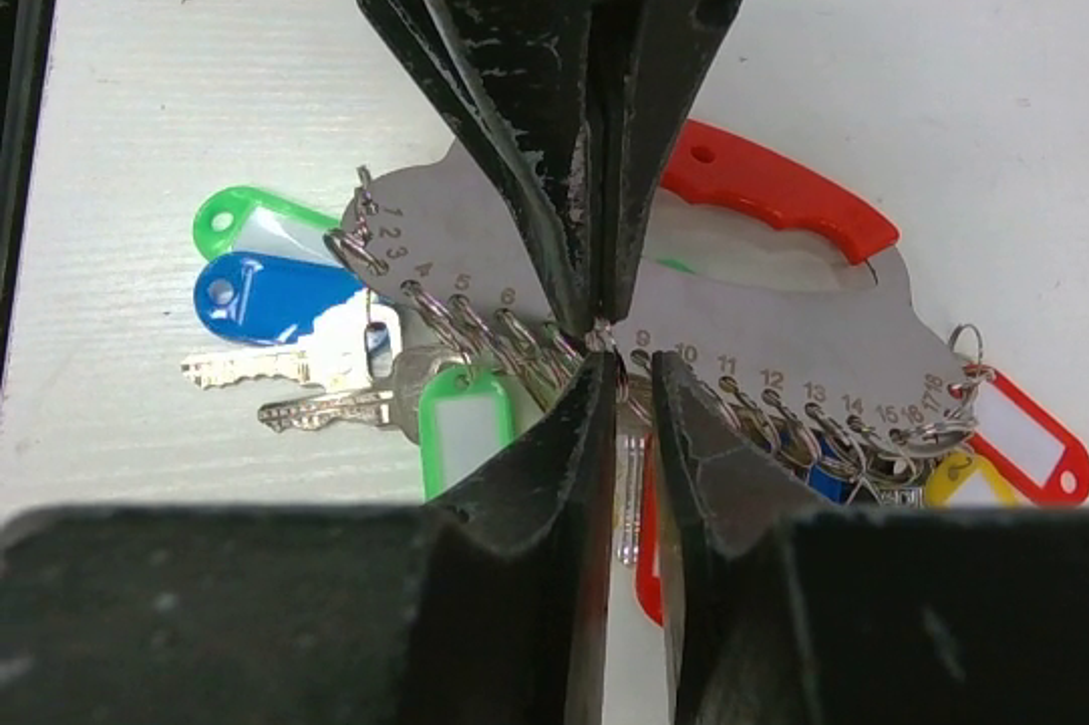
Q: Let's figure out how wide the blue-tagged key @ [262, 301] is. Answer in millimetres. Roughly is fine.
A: 21 mm.
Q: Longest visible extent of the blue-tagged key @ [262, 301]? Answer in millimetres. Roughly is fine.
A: 32 mm.
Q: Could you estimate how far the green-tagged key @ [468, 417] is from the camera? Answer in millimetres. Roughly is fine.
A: 190 mm.
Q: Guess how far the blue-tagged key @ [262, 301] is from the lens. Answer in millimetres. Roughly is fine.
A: 194 mm.
